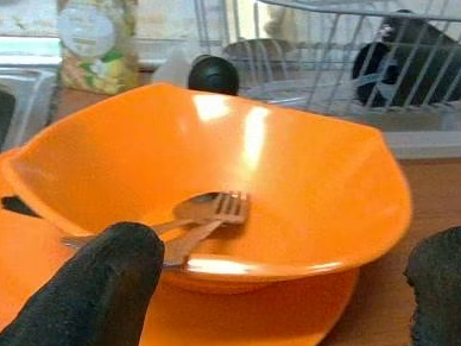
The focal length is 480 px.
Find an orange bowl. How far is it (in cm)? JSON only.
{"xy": [334, 163], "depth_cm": 29.1}
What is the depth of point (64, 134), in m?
0.26
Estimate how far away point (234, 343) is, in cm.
20.9
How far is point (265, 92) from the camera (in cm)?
47.7
